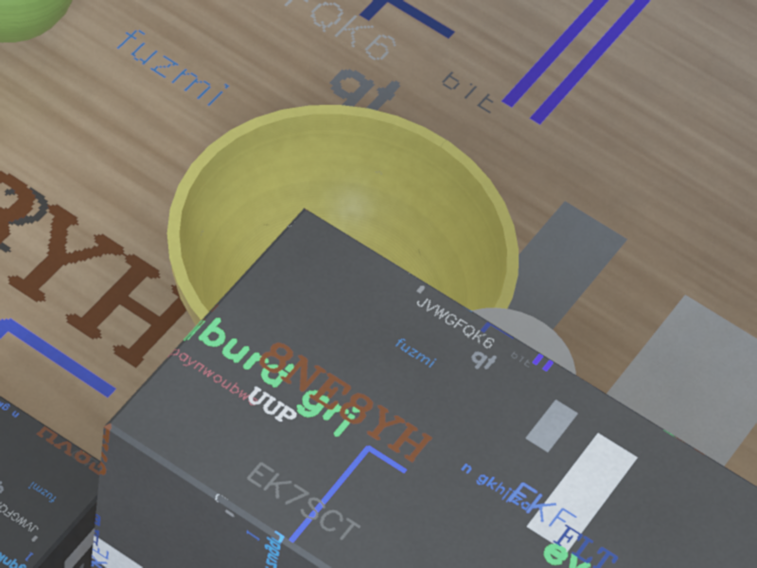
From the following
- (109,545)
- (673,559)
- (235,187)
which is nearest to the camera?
(673,559)

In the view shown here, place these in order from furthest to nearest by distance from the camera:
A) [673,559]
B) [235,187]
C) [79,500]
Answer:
[235,187]
[79,500]
[673,559]

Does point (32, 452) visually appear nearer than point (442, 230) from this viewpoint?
Yes

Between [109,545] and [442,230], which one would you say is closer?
[109,545]

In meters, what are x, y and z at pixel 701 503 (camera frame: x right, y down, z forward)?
(0.055, 0.037, 0.457)

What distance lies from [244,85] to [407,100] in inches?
1.80

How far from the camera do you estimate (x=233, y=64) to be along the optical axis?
0.757 metres

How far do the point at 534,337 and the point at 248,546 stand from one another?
116 mm

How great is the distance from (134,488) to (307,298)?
45 mm

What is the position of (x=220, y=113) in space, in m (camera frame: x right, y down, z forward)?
(-0.044, -0.047, 0.746)

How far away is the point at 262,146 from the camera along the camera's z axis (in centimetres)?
70.6

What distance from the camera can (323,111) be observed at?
2.319ft

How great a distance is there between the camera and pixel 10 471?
24.58 inches

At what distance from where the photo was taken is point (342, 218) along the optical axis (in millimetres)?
720

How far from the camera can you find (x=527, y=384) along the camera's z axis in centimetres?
46.6

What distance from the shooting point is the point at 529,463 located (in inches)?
17.98

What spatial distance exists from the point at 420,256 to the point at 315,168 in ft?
0.119

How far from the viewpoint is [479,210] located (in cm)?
70.2

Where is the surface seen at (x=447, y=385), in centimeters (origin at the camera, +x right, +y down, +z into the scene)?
(1.2, 1.7, 46.4)

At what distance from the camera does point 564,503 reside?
453 millimetres

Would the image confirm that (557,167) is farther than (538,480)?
Yes

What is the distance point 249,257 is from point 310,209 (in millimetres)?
22

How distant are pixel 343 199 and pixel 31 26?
98mm
